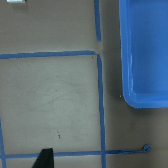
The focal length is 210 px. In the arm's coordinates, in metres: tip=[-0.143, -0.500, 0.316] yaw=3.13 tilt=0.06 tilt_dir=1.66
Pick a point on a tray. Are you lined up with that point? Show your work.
Tray: pixel (126, 55)
Where the gripper would land: (107, 75)
Offset right in the picture ≈ 0.037 m
Offset up in the picture ≈ 0.048 m
Picture right, in the arm's axes = (cos(yaw), sin(yaw)) = (cos(3.13), sin(3.13)) = (-1.000, 0.012)
Picture up, in the arm's axes = (-sin(yaw), cos(yaw)) = (-0.012, -1.000)
Move = offset right × picture right + offset up × picture up = 0.037 × (-1.000, 0.012) + 0.048 × (-0.012, -1.000) = (-0.038, -0.048) m
Goal = tip + move = (-0.143, -0.500) + (-0.038, -0.048) = (-0.181, -0.548) m
Length of the move = √((-0.038)² + (-0.048)²) = 0.061 m
Lined up (within 0.02 m)? 0.061 ≥ 0.02, so no
